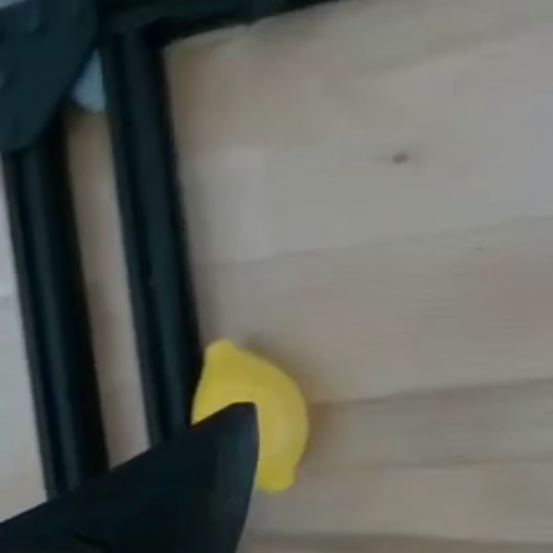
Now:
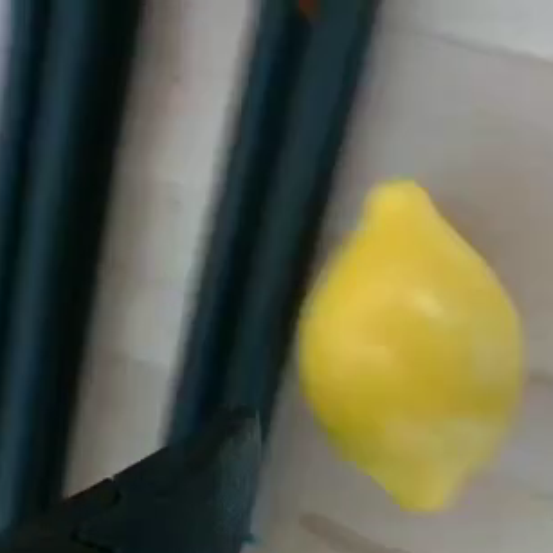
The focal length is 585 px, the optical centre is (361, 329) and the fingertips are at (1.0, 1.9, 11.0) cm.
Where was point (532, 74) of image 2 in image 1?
[274, 265]
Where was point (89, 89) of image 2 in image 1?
[68, 348]
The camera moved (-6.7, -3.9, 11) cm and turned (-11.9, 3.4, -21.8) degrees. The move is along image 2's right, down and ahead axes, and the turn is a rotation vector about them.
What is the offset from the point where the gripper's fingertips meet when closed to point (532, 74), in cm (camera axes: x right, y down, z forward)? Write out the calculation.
Match in image 1: (274, 265)
Lens distortion: small
Without the rotation = (274, 265) rotated by (11.9, -3.4, 21.8) degrees = (289, 102)
Parallax in x = 289 - 532 = -243 px
Pixels from centre = 289 - 361 = -72 px
Depth = (focal length × move right - pixels from centre × move ahead) / parallax = (585 × (-6.7) - (-72) × 11) / (-243) = (-3919.5 - (-792)) / (-243) = -3127.5 / (-243) = 12.9 cm
Right of the camera = (x - centre x) × depth / focal length = (532 - 361) × 12.9 / 585 = 3.8 cm
Down from the camera = (y - centre y) × depth / focal length = (74 - 329) × 12.9 / 585 = -5.6 cm
From the fingertips = (right, down, depth) - fingertips = (3.8, -5.6, 12.9) - (1.0, 1.9, 11.0) = (2.8, -7.5, 1.9) cm
Between the fingers? no
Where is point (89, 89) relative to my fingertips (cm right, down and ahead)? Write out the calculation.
Match in image 1: (68, 348)
Lens distortion: small
Without the rotation = (68, 348) rotated by (11.9, -3.4, 21.8) degrees = (51, 101)
Parallax in x = 51 - 89 = -38 px
Pixels from centre = 51 - 361 = -310 px
Depth = (focal length × move right - pixels from centre × move ahead) / parallax = (585 × (-6.7) - (-310) × 11) / (-38) = (-3919.5 - (-3410)) / (-38) = -509.5 / (-38) = 13.4 cm
Right of the camera = (x - centre x) × depth / focal length = (89 - 361) × 13.4 / 585 = -6.2 cm
Down from the camera = (y - centre y) × depth / focal length = (89 - 329) × 13.4 / 585 = -5.5 cm
From the fingertips = (right, down, depth) - fingertips = (-6.2, -5.5, 13.4) - (1.0, 1.9, 11.0) = (-7.2, -7.4, 2.4) cm
Between the fingers? no
